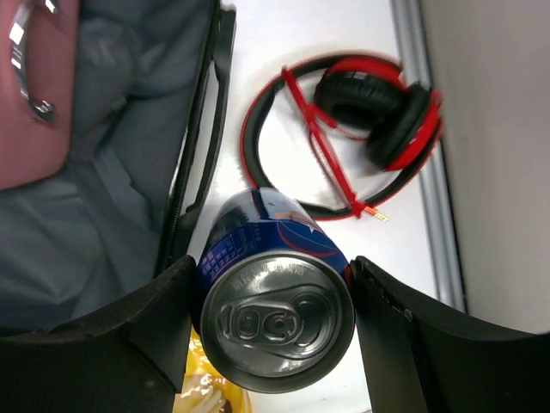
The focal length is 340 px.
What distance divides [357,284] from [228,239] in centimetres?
5.1

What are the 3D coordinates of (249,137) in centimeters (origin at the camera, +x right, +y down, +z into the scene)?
(-2.9, -7.0, 33.2)

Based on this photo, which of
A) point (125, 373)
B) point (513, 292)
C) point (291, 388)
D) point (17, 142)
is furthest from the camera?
point (513, 292)

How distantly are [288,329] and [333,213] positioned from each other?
0.244 meters

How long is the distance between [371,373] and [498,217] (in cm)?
34.6

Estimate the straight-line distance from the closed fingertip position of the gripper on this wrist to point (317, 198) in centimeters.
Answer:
23.8

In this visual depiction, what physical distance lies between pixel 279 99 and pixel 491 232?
29.0cm

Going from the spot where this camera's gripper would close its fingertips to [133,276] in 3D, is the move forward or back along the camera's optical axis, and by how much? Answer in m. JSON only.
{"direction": "forward", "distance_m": 0.119}

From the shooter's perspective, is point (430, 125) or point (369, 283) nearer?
point (369, 283)

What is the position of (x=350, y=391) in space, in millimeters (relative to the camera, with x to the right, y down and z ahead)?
(83, 214, 392)

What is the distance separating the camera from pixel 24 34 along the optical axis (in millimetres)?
222

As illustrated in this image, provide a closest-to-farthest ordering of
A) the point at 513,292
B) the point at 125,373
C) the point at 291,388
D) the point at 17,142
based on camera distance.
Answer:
the point at 125,373
the point at 291,388
the point at 17,142
the point at 513,292

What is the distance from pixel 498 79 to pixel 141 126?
13.59 inches

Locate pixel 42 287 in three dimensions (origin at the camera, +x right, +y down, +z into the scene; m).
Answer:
(-0.202, 0.067, 0.285)

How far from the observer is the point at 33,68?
241mm

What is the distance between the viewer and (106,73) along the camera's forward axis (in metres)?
0.311

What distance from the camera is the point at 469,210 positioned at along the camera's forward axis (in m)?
0.421

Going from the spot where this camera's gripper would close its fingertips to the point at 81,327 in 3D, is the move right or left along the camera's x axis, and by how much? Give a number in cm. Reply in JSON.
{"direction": "left", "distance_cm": 4.1}

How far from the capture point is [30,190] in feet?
1.002

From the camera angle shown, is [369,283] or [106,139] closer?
[369,283]

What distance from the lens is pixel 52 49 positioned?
26.2cm

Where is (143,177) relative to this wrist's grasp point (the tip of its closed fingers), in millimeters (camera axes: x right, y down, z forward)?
(-111, -49, 132)

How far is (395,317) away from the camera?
88 millimetres

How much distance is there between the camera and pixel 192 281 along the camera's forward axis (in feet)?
0.418

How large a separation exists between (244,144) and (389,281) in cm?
25.1

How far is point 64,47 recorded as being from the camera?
0.278 m

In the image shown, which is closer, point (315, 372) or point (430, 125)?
point (315, 372)
